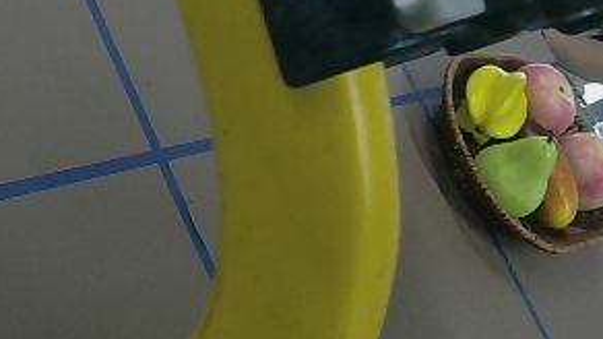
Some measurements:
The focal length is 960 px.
Considering only the image's vertical axis, the way the round brown woven wicker basket at pixel 591,224 lies from the smooth green pear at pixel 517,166 is down.
Horizontal centring requires the round brown woven wicker basket at pixel 591,224 to move toward the left.
